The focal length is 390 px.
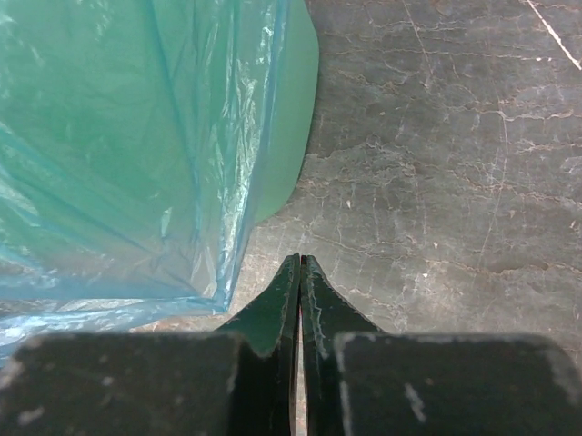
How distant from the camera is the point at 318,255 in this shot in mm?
319

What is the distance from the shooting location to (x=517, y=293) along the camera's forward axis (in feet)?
0.91

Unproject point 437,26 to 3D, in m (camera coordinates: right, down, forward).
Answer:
(0.112, -0.145, 0.293)

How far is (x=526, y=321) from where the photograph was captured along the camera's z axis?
27.4 cm

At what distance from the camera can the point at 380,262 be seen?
304 mm

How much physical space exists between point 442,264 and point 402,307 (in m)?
0.04

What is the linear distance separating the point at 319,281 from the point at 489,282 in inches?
8.59

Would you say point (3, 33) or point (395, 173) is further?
point (395, 173)

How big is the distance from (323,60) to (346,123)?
56 millimetres

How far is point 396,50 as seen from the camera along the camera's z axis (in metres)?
0.30

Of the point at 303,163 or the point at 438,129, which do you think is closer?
the point at 438,129

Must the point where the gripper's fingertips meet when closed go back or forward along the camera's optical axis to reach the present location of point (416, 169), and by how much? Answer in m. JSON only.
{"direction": "forward", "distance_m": 0.148}

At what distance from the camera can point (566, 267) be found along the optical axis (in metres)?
0.27

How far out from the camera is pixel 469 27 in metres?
0.29

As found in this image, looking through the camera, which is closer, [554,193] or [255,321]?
[255,321]

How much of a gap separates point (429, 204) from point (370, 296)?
8.4cm

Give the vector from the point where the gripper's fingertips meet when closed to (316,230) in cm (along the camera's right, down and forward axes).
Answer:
(1.7, -0.7, 17.0)

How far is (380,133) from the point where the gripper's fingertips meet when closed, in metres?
0.19

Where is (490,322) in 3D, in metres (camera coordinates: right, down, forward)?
(0.146, 0.076, 0.281)

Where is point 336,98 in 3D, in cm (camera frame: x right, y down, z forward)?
(3.7, -9.6, 31.5)

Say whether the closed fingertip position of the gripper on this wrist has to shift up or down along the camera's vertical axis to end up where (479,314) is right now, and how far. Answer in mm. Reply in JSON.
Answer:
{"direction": "down", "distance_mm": 54}

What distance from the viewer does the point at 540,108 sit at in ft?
0.89

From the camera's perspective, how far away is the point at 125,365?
0.03 metres

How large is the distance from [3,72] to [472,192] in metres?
0.28
